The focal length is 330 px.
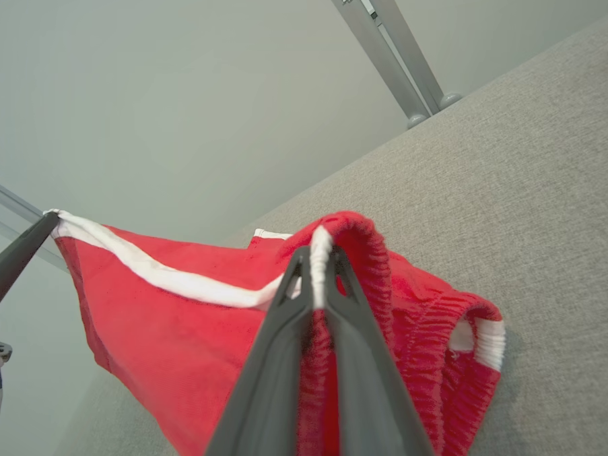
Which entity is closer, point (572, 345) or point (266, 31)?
point (572, 345)

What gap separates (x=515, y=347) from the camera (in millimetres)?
148

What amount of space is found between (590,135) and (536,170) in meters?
0.035

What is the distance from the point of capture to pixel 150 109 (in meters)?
0.681

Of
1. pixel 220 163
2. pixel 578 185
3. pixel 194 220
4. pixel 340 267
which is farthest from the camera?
pixel 194 220

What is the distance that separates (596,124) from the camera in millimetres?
192

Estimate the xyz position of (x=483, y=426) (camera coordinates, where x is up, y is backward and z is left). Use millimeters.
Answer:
(-84, -139, -76)

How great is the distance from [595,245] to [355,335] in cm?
15.0

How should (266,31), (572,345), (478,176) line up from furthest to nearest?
1. (266,31)
2. (478,176)
3. (572,345)

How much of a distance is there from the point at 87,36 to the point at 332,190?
570 mm

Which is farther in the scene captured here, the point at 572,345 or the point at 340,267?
the point at 572,345

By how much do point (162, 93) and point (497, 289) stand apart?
0.682 m

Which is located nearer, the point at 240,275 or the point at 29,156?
the point at 240,275

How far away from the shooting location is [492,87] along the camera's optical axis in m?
0.313

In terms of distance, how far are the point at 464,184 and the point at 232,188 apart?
2.073ft

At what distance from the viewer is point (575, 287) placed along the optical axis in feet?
0.481

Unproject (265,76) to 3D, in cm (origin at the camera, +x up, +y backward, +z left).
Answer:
(27.5, -60.4, 6.9)

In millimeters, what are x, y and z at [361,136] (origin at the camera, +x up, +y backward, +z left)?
(182, -660, -115)

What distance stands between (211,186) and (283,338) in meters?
0.771

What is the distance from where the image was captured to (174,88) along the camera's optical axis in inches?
25.37

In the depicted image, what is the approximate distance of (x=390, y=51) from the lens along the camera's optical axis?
21.62 inches

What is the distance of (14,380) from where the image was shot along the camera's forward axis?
724mm

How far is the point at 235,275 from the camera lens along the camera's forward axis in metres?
0.170
